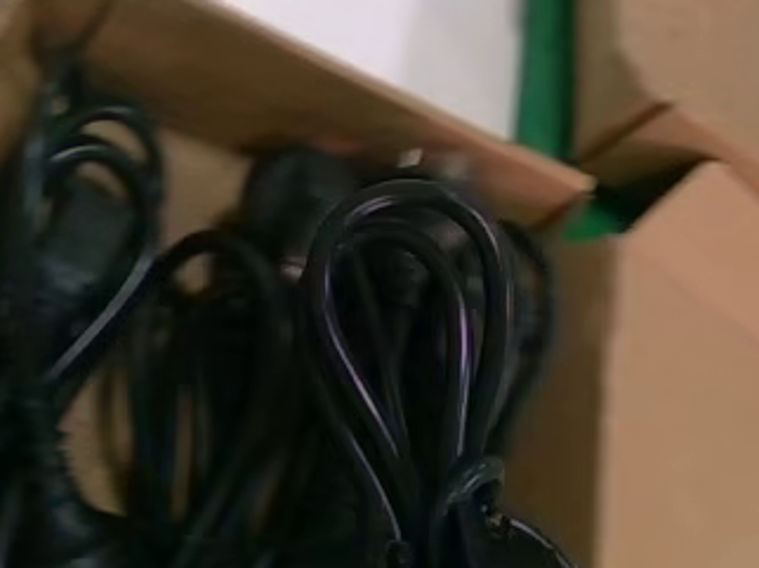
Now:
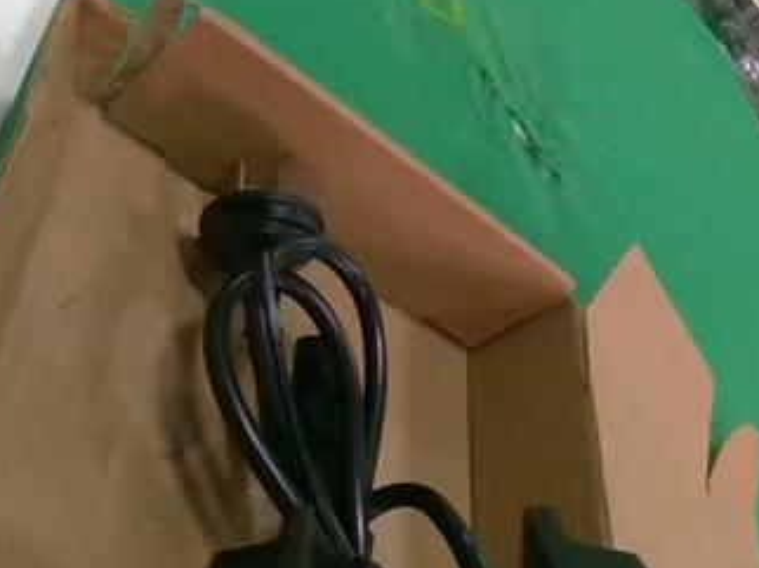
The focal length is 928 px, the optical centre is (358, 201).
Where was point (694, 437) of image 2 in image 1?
out of view
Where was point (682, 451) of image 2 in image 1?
out of view
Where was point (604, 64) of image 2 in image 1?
out of view
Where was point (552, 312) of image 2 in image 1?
out of view
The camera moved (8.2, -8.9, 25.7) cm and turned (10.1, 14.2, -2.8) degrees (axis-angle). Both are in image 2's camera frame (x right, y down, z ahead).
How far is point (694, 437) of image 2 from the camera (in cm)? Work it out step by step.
In image 1: out of view, so can't triangulate
Depth ≈ 42.8 cm
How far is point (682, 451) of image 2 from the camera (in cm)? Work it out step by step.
In image 1: out of view, so can't triangulate
Depth ≈ 41.5 cm
